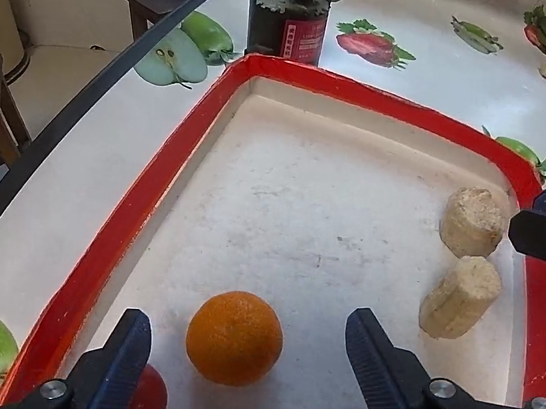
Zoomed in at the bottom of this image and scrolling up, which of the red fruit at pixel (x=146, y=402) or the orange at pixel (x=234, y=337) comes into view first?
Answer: the red fruit
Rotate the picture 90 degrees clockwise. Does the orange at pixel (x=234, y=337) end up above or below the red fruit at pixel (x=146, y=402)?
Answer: below
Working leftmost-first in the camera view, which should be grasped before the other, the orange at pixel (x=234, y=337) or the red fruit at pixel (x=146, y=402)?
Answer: the red fruit
